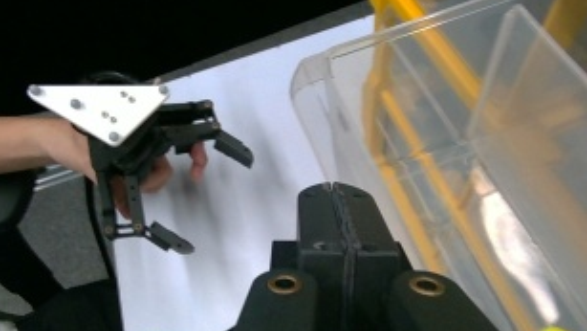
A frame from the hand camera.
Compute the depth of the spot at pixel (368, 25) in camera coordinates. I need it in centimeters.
56 cm
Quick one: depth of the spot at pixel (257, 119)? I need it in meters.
0.50 m
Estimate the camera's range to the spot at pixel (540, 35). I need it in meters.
0.13 m
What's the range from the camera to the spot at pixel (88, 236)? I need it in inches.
47 in
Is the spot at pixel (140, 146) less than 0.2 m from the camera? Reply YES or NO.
NO
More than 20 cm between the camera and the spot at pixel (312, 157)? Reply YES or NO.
YES
